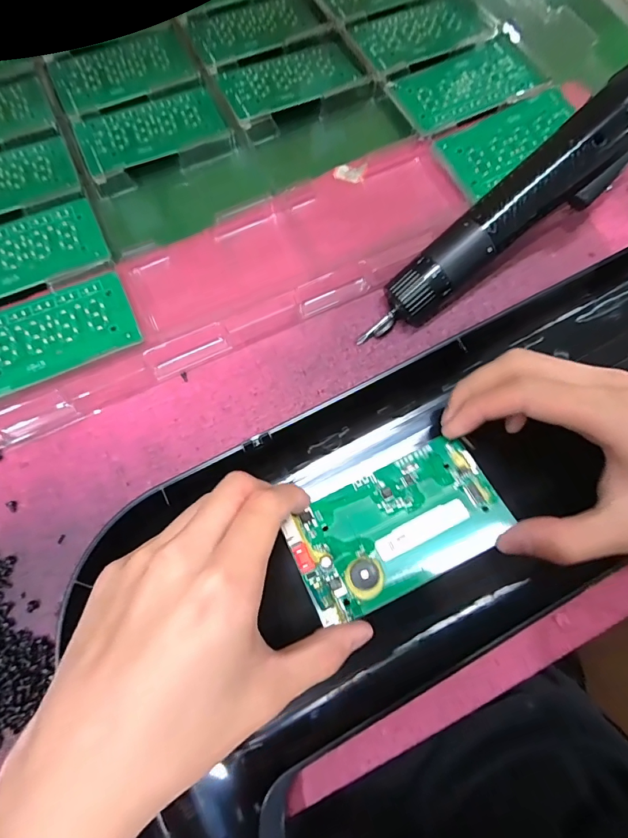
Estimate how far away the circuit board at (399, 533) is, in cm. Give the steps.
Endpoints: (303, 582), (493, 487)
Real size ≈ 10.8 cm
Size in the image = √((493 - 303)² + (582 - 487)²) = 212 px
Focal length ≈ 440 px
Distance from the camera = focal length · real size / size in the image = 440 · 10.8 / 212 = 22.4 cm
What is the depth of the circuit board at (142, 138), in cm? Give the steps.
Endpoints: (82, 153), (217, 110)
Real size ≈ 10.9 cm
Size in the image = √((217 - 82)² + (153 - 110)²) = 142 px
Distance from the camera = focal length · real size / size in the image = 440 · 10.9 / 142 = 33.8 cm
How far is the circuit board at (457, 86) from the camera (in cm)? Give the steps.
Endpoints: (402, 112), (528, 59)
Real size ≈ 10.7 cm
Size in the image = √((528 - 402)² + (112 - 59)²) = 137 px
Distance from the camera = focal length · real size / size in the image = 440 · 10.7 / 137 = 34.4 cm
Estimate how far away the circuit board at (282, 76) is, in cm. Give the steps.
Endpoints: (227, 100), (350, 61)
Real size ≈ 10.2 cm
Size in the image = √((350 - 227)² + (100 - 61)²) = 129 px
Distance from the camera = focal length · real size / size in the image = 440 · 10.2 / 129 = 34.8 cm
